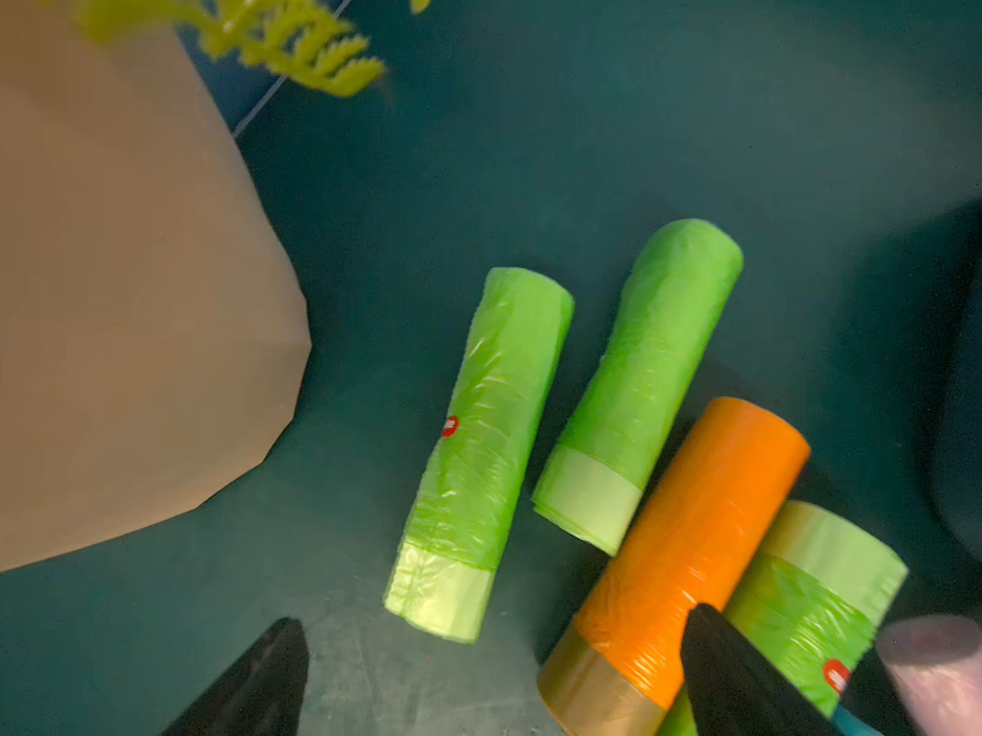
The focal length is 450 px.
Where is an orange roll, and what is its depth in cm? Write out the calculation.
Position in the image: (706, 517)
Opposite edges: (617, 671), (762, 409)
Size in pixels = sqrt((762 - 617)**2 + (671 - 409)**2) = 299 px
Actual size ~ 11.6 cm
Distance = focal length * actual size / size in pixels = 450 * 11.6 / 299 = 17.5 cm
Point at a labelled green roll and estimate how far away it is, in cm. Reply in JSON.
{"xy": [823, 578], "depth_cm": 17.2}
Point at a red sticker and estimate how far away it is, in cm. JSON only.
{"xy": [836, 673], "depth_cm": 16.6}
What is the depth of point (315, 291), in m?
0.24
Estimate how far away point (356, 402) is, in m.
0.23
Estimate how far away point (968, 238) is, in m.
0.25
